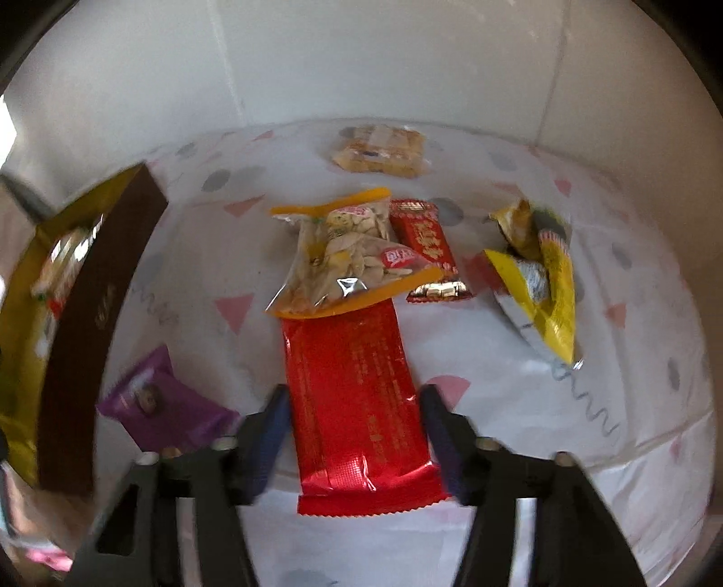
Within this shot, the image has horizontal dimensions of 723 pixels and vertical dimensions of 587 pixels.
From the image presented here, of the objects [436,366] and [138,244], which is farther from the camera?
[138,244]

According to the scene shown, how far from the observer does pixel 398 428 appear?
101 mm

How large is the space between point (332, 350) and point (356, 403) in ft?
0.085

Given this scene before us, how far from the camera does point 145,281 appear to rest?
0.163 m

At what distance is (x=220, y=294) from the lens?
154 millimetres

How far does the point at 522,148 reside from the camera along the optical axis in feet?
0.752

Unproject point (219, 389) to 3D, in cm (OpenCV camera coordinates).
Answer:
(-7.1, 3.9, 12.7)

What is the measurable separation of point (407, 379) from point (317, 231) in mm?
85

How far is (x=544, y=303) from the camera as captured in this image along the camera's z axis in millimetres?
110

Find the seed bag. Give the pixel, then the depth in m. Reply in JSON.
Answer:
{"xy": [348, 257], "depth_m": 0.127}

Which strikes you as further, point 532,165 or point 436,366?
point 532,165

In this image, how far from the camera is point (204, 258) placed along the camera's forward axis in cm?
16.8

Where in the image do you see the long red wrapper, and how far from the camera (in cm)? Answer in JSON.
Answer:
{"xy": [357, 406], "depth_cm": 10.6}

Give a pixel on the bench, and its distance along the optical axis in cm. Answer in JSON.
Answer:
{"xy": [519, 406], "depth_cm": 11.7}

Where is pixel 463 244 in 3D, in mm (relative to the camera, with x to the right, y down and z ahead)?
(68, -44, 163)

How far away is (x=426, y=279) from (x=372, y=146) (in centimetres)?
13.1

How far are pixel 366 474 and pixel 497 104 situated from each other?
14.84 inches

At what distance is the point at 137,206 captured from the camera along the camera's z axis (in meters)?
0.164

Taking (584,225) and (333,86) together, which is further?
(333,86)

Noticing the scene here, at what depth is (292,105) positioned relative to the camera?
26.3 centimetres
